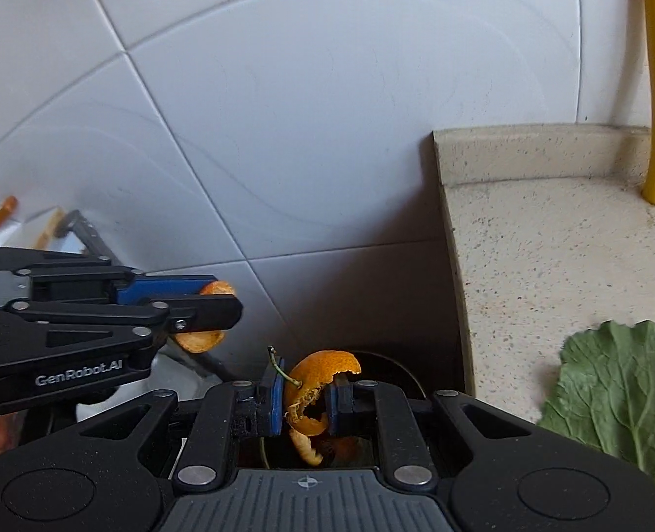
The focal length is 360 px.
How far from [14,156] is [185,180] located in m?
0.221

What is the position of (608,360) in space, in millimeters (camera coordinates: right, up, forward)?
(153, -48, 149)

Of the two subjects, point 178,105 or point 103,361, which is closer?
point 103,361

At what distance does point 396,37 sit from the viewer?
0.205m

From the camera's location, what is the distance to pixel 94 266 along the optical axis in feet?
0.552

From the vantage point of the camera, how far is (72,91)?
0.234 m

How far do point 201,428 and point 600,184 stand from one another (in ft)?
1.036

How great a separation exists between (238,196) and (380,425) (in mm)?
286

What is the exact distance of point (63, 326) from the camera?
108mm

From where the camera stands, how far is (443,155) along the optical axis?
255 mm

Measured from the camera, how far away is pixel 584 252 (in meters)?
0.199

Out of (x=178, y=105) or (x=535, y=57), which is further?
(x=178, y=105)

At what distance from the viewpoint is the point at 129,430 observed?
2.80 inches

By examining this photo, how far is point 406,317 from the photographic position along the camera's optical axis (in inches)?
17.49

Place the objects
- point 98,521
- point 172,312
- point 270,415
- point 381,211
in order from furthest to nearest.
point 381,211 → point 172,312 → point 270,415 → point 98,521

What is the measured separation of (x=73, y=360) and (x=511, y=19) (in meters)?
0.298

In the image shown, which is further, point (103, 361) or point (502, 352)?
point (502, 352)

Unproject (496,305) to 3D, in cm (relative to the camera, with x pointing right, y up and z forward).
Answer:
(9.8, -2.2, 19.4)

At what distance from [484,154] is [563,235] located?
0.083 meters

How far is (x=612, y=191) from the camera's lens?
0.732 ft

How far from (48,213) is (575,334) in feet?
1.693

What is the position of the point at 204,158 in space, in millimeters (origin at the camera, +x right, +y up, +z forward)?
(-105, 94, 294)

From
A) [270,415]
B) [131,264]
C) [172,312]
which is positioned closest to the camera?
[270,415]
